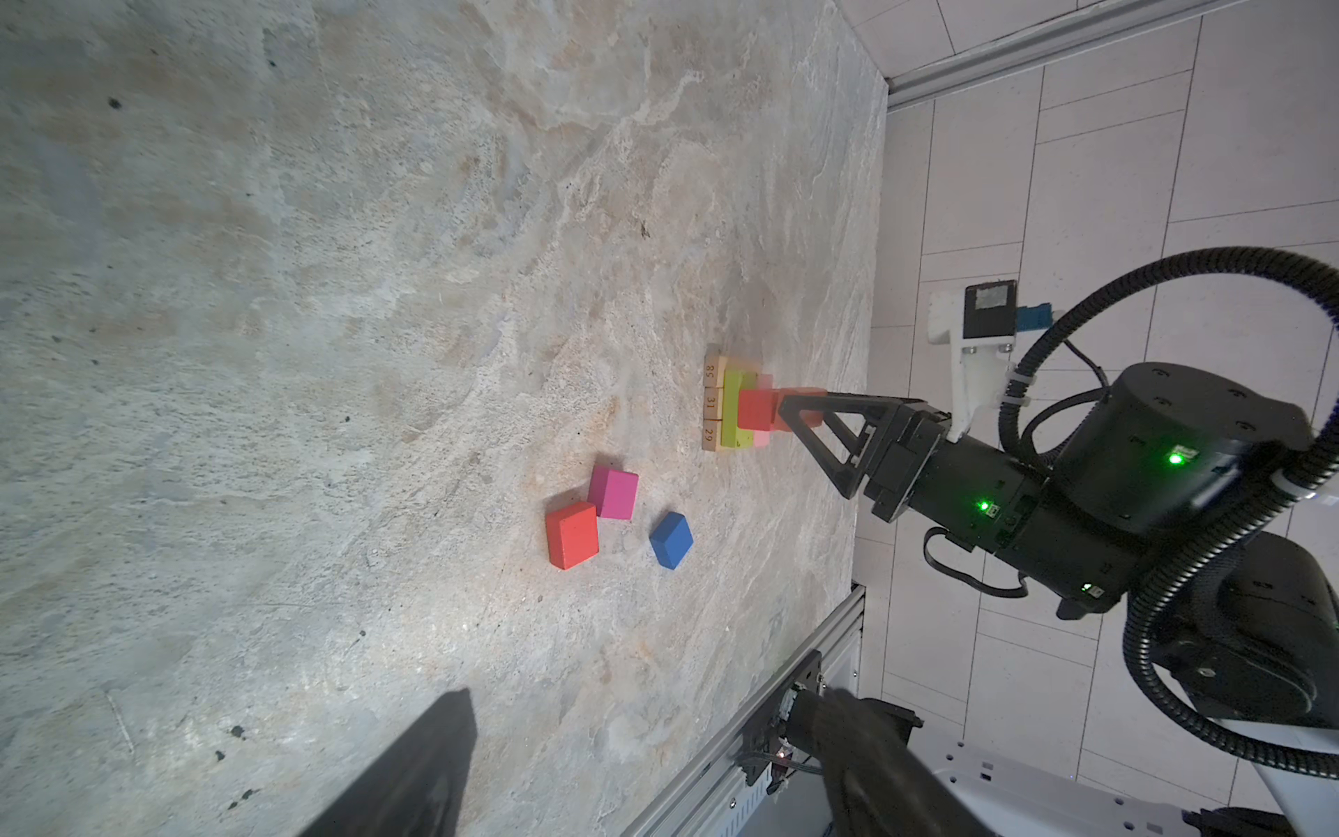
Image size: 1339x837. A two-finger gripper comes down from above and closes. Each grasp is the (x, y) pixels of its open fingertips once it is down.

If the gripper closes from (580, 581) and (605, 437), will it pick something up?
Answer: Yes

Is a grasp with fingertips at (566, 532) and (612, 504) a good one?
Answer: No

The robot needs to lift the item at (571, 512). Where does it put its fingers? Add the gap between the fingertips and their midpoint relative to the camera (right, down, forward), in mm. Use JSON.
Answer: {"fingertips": [[538, 563], [630, 465]], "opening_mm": 90, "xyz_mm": [-38, 40, 306]}

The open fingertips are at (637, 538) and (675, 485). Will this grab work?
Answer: No

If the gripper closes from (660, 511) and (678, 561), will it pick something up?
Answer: Yes

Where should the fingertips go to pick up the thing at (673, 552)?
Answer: [[640, 566], [692, 513]]

